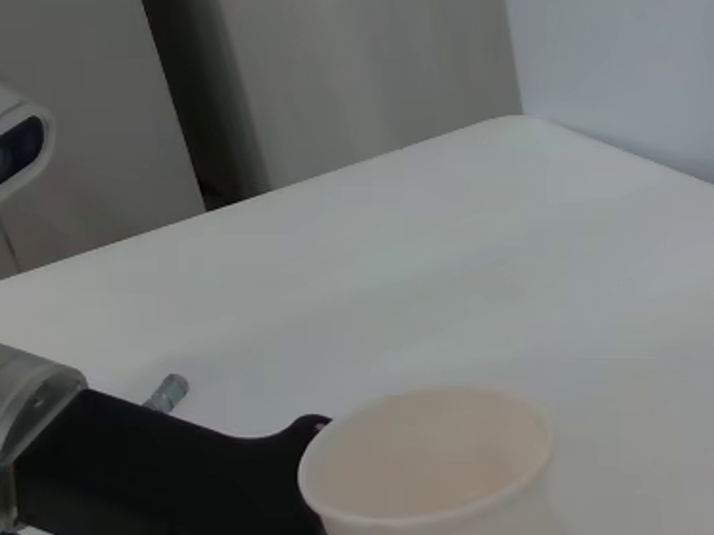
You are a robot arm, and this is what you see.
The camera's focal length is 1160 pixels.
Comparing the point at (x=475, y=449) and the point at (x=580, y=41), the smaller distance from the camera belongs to the point at (x=475, y=449).
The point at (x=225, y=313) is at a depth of 25.2 in.
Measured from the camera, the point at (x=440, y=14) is 40.4 in away.
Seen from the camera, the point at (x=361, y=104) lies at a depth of 49.8 in.
